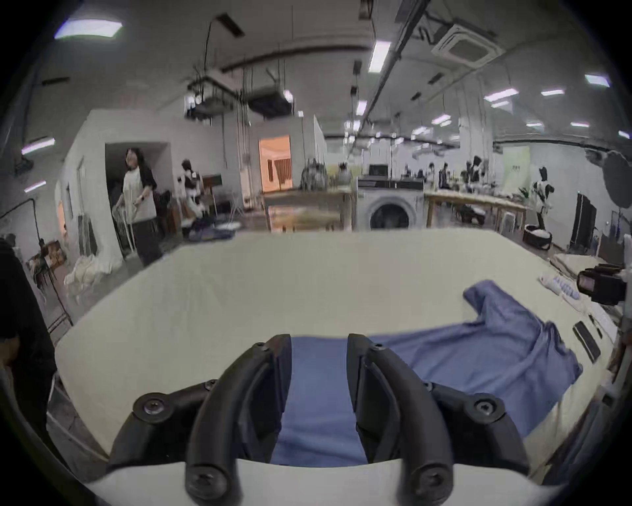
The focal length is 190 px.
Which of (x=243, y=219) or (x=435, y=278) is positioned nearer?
(x=435, y=278)

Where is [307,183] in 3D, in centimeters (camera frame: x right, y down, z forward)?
(-8.4, -64.5, 165.2)

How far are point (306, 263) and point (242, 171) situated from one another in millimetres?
5989

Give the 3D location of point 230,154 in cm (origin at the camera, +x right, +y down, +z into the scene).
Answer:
(-275.3, -315.2, 506.7)

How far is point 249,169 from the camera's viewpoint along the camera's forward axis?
583.6 centimetres

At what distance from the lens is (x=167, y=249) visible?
2.744 meters

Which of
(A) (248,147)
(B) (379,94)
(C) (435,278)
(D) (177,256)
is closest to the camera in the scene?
(C) (435,278)

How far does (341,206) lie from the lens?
1.698 metres

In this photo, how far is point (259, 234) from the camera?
104.0cm

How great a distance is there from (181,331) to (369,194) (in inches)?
57.31

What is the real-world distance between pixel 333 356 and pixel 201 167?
6.004 m

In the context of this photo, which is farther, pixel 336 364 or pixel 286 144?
pixel 286 144

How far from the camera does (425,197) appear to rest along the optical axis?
55.04 inches

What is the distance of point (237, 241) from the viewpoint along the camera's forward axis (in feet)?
3.004

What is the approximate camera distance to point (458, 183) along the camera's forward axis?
4982 millimetres

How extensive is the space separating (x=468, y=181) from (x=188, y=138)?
7254 mm

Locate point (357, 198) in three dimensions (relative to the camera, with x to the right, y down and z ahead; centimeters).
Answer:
(33.0, -43.9, 143.9)

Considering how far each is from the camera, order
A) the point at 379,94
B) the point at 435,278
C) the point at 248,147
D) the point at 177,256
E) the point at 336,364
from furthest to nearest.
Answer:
1. the point at 248,147
2. the point at 379,94
3. the point at 177,256
4. the point at 435,278
5. the point at 336,364

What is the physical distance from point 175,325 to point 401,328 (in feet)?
1.719

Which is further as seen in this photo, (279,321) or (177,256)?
(177,256)

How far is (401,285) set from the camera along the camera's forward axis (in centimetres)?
49.8

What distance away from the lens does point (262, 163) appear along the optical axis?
5.991m

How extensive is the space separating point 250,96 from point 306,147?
2.479m
